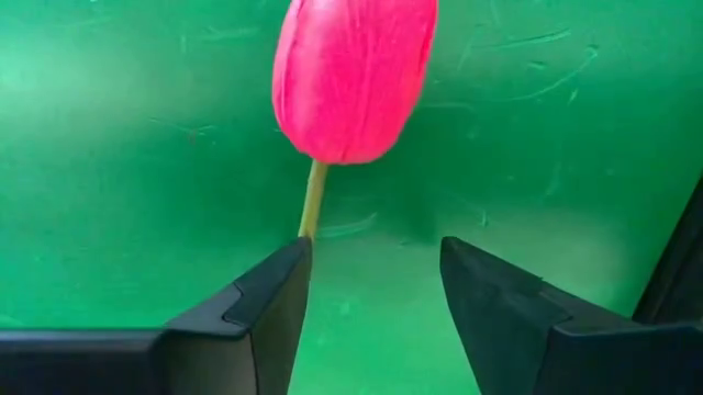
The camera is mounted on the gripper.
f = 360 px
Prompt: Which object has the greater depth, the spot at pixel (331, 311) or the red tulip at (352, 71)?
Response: The spot at pixel (331, 311)

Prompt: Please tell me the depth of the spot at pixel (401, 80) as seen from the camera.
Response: Roughly 8.3 centimeters

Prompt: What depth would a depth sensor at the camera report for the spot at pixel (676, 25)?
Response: Roughly 9.7 centimeters

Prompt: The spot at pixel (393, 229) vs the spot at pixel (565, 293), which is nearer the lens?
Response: The spot at pixel (565, 293)

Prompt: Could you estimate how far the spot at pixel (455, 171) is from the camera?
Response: Roughly 10.7 centimeters

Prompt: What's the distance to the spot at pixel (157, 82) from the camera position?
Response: Roughly 9.3 centimeters

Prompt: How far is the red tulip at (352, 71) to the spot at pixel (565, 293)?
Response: Roughly 6.4 centimeters

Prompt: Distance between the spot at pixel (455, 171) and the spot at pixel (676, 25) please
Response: Roughly 7.1 centimeters

